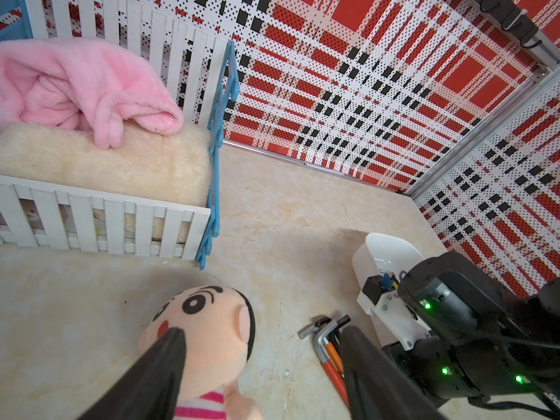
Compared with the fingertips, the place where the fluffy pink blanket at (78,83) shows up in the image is higher.
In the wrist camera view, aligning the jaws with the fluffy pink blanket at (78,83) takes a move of 19.0 centimetres left and 8.5 centimetres up.
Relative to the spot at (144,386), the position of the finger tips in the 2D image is higher.
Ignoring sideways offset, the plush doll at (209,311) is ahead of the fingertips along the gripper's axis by 8.9 centimetres.
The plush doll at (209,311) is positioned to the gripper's left.
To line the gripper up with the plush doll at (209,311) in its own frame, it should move 4.7 centimetres left and 8.8 centimetres down.
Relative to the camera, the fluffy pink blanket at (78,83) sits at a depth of 24.4 centimetres.
